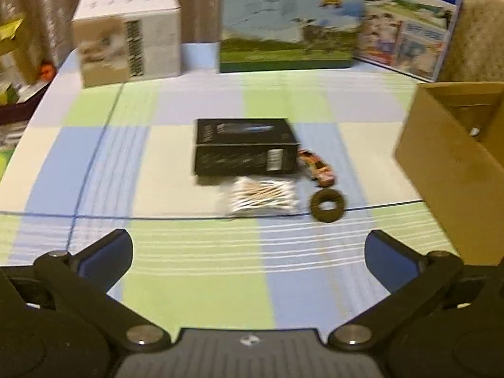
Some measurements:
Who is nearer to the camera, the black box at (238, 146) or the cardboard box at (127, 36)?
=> the black box
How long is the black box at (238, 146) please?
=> around 12.2 cm
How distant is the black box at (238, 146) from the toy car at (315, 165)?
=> around 10.9 cm
